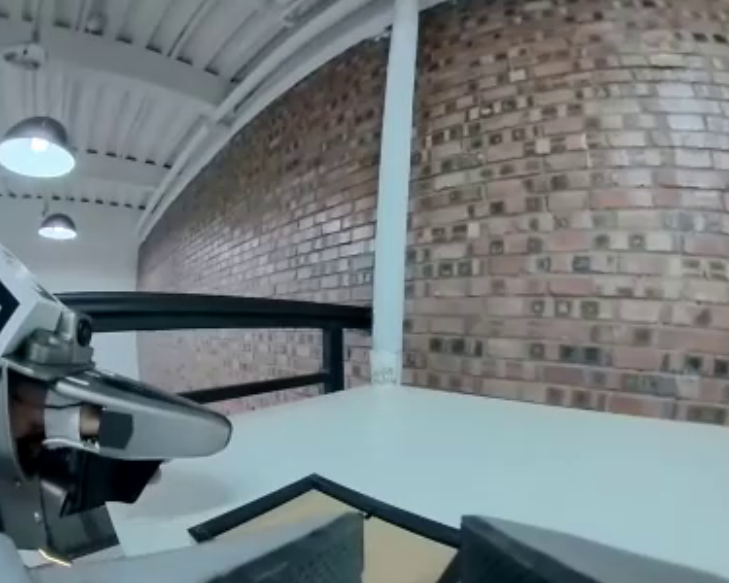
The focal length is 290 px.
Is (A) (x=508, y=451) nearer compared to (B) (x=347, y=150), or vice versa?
(A) (x=508, y=451)

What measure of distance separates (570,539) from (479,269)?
854 mm

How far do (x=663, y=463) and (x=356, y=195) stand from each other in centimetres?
123.2

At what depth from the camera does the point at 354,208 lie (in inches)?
48.01

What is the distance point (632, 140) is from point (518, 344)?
2.188 ft

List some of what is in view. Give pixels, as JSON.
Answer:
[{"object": "brick wall", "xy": [665, 160]}]

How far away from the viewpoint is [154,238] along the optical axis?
3533 millimetres

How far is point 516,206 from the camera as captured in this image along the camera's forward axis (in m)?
0.801

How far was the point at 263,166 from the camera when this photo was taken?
176.3 centimetres

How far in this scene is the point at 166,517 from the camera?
16.0 cm

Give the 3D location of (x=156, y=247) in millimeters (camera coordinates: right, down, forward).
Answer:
(-2495, -627, 3388)

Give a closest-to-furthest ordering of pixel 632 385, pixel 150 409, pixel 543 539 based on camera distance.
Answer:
pixel 543 539 → pixel 150 409 → pixel 632 385

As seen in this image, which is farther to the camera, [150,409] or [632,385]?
[632,385]

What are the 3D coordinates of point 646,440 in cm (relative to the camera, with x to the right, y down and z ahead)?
(38.8, 18.3, 25.9)

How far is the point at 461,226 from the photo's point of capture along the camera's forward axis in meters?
0.906

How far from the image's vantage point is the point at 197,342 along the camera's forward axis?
7.313 feet

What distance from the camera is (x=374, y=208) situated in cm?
115.3

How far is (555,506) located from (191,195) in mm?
3196
